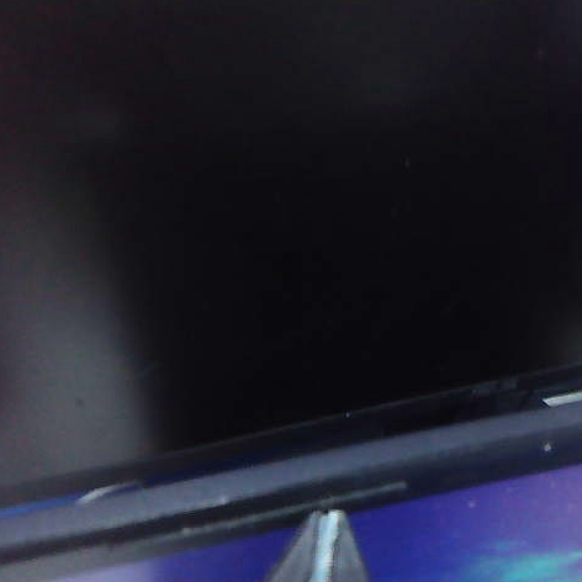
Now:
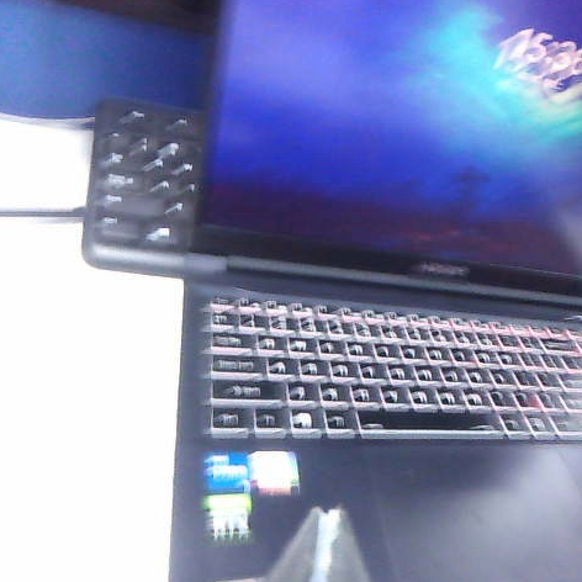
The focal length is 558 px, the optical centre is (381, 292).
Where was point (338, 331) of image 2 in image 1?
out of view
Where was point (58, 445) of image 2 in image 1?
out of view
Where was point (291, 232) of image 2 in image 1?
out of view
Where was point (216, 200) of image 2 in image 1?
out of view
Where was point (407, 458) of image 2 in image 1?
out of view
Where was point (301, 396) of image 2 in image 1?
out of view
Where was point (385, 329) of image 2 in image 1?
out of view
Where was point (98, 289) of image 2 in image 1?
out of view
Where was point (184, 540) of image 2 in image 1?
out of view
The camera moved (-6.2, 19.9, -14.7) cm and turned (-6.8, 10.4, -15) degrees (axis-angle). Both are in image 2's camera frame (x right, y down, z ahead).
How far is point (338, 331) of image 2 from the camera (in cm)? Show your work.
Same point in image 1: out of view, so can't triangulate
Depth ≈ 35.4 cm
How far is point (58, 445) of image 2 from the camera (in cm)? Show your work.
Same point in image 1: out of view, so can't triangulate
Depth ≈ 25.1 cm
